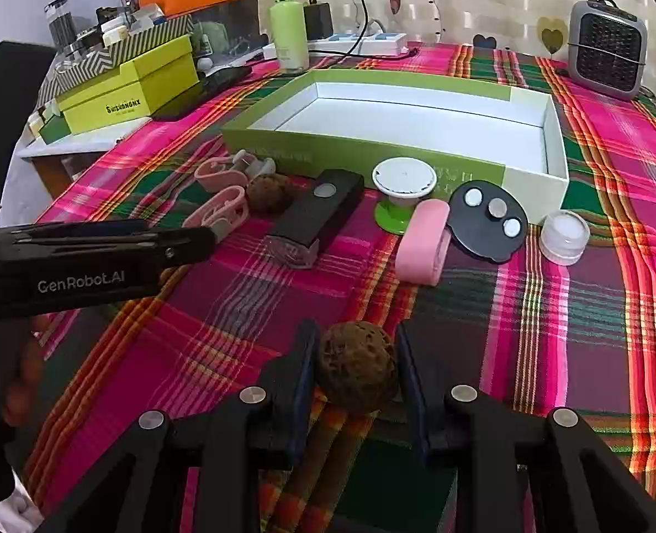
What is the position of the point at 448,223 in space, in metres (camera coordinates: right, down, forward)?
(0.062, -0.022, 0.167)

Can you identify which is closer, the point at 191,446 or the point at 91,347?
the point at 191,446

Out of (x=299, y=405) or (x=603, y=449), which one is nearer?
(x=603, y=449)

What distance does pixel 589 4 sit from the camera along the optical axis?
0.238 metres

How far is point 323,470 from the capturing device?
0.362 feet

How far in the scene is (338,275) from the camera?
0.173m

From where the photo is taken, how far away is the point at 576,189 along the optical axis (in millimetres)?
186

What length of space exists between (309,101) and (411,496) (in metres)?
0.346

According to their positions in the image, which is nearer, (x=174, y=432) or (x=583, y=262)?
(x=174, y=432)

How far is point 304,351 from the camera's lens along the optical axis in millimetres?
100

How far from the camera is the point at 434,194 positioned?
0.623 ft

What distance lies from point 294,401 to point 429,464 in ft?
0.119

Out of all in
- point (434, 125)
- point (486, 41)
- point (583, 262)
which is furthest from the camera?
point (486, 41)

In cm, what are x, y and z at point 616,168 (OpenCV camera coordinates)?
(23.9, -7.8, 19.8)

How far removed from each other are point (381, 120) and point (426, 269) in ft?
0.620

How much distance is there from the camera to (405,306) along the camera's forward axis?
0.153m

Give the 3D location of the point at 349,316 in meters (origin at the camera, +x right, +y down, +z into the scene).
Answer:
(0.010, 0.023, 0.155)

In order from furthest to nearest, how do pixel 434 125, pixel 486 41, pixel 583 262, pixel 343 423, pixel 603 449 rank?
pixel 486 41 → pixel 434 125 → pixel 583 262 → pixel 343 423 → pixel 603 449

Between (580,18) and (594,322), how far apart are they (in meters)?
0.424

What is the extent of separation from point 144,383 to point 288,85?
277mm

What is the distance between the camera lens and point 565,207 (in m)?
0.176

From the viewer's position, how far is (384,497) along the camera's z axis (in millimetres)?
100

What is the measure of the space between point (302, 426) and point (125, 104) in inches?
22.11
